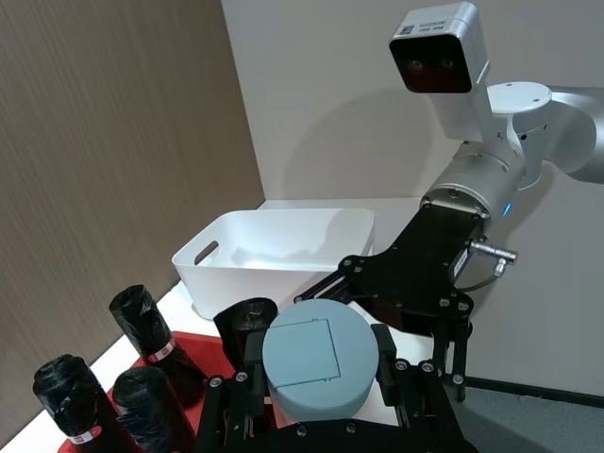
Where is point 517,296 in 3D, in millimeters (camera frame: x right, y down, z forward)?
(581, 204, 1001)

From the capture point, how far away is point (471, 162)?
0.923 feet

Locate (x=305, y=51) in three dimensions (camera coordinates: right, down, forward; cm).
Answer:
(0.4, -39.6, 86.2)

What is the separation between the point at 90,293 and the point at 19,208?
162mm

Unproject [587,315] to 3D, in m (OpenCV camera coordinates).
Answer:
(0.745, 0.247, 0.966)

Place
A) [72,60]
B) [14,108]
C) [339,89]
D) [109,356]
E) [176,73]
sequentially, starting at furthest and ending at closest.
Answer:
1. [339,89]
2. [176,73]
3. [109,356]
4. [72,60]
5. [14,108]

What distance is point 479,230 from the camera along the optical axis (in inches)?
10.18

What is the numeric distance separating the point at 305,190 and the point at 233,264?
1.219 feet

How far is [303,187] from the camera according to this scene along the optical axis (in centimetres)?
102.0

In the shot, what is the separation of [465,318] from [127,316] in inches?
13.21

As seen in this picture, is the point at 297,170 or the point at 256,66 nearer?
the point at 256,66

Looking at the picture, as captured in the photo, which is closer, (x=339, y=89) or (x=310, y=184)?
(x=339, y=89)

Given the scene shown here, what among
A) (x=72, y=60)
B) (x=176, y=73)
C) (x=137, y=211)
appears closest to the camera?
(x=72, y=60)

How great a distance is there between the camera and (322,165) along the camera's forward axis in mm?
975

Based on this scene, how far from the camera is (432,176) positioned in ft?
2.97

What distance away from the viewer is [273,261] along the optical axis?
0.73m

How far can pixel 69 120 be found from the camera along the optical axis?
528 mm

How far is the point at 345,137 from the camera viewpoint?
3.033ft

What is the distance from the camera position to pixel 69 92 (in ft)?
1.73

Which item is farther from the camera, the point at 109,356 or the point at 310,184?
the point at 310,184

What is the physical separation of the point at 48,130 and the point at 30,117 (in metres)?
0.03

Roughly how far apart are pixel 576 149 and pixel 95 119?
620mm

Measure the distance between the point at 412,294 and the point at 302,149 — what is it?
791mm
